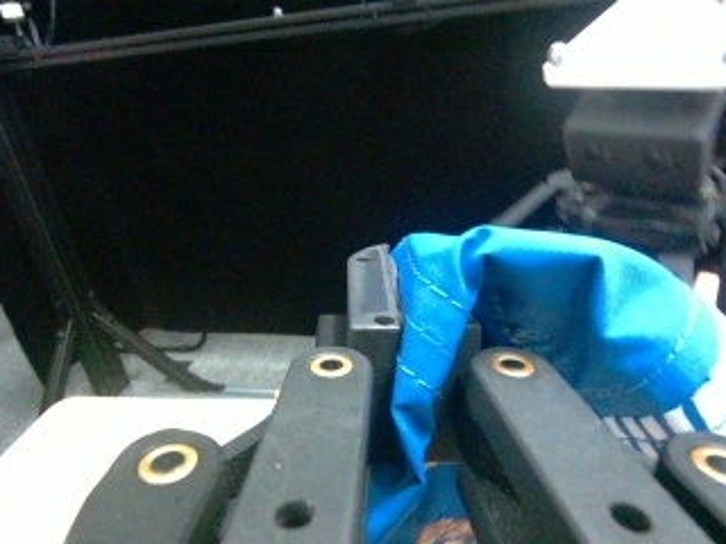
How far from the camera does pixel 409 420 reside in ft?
0.26

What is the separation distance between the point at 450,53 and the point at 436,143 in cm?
20.0

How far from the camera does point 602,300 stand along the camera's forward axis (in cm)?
7.9

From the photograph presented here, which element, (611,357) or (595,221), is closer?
(611,357)

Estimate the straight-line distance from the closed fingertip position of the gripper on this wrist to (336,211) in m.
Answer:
1.23

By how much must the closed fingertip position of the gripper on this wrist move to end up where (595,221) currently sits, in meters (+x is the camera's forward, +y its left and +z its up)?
(0.077, -0.083, 0.027)

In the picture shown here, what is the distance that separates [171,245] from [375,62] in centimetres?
82.7

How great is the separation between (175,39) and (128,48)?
0.381 ft

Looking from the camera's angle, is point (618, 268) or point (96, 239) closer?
point (618, 268)

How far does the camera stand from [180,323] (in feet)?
5.44

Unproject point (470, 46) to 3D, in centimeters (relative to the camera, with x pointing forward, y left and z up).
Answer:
(106.2, -23.0, 48.5)

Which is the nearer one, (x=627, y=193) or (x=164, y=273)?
(x=627, y=193)

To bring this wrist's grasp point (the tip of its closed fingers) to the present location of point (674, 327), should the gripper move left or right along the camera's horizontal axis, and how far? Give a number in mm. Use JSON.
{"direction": "right", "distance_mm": 44}

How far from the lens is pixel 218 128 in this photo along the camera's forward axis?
1.28 m

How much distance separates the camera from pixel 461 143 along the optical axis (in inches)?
45.71

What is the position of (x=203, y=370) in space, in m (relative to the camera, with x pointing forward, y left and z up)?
(1.625, 0.534, -0.329)

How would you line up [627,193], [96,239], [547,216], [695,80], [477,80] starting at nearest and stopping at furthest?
[695,80] → [627,193] → [547,216] → [477,80] → [96,239]

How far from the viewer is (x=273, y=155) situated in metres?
1.29

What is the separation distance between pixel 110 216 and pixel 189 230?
260 millimetres

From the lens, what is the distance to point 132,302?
1.64 m

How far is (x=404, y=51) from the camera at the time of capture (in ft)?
3.60

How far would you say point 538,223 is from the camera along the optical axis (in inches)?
8.33

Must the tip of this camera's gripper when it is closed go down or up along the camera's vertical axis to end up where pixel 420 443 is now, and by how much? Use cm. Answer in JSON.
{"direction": "down", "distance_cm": 2.0}

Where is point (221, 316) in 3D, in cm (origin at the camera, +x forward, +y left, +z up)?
(160.9, 46.8, -14.6)

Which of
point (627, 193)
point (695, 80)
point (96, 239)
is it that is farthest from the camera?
point (96, 239)

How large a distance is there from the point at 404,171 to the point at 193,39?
554 mm

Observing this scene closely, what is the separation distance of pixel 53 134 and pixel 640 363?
1.65m
